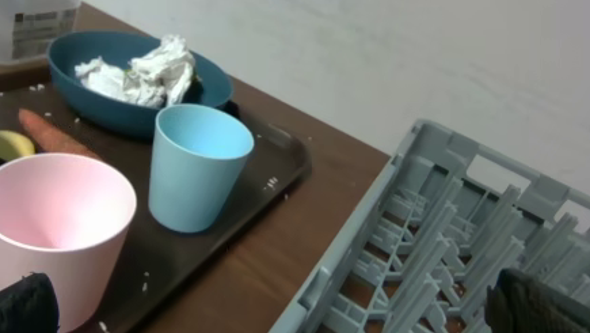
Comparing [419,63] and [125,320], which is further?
[419,63]

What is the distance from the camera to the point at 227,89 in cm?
50.8

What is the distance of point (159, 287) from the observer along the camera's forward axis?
30.1 cm

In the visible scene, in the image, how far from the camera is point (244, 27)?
2.102 feet

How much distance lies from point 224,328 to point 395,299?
0.420 ft

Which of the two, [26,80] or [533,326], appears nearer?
[533,326]

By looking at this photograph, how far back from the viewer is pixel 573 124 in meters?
0.542

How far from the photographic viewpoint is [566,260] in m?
0.449

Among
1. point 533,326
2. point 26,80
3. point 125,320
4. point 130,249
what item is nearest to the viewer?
point 533,326

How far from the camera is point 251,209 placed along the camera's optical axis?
411 millimetres

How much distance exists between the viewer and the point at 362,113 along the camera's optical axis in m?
0.625

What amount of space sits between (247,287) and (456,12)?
0.417 metres

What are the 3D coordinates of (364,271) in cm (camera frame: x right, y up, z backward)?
(5.6, -8.6, -37.4)

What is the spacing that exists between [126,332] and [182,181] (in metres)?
0.105

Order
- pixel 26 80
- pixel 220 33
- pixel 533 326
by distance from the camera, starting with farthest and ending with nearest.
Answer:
pixel 220 33 > pixel 26 80 > pixel 533 326

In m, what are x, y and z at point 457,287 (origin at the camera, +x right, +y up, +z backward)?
(0.144, -0.107, -0.407)

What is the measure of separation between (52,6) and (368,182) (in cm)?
42.0

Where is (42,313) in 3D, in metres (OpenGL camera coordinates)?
(-0.053, -0.031, -0.089)

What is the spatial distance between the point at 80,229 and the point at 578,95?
0.547m

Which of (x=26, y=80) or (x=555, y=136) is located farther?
(x=555, y=136)

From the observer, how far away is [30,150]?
1.148 ft

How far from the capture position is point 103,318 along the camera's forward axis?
0.869 feet

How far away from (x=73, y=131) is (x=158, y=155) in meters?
0.151
